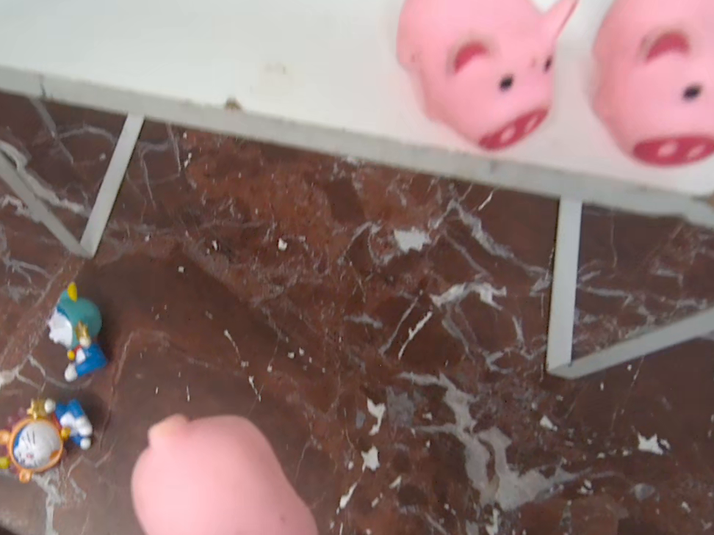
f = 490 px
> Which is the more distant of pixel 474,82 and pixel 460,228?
pixel 460,228
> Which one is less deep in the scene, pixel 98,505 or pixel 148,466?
pixel 148,466
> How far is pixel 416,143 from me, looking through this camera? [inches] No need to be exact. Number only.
6
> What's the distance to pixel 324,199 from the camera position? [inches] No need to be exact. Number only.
13
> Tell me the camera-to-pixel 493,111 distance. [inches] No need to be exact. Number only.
5
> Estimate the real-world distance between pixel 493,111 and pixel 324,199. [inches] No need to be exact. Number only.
8
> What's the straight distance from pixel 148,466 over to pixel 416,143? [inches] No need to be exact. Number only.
4
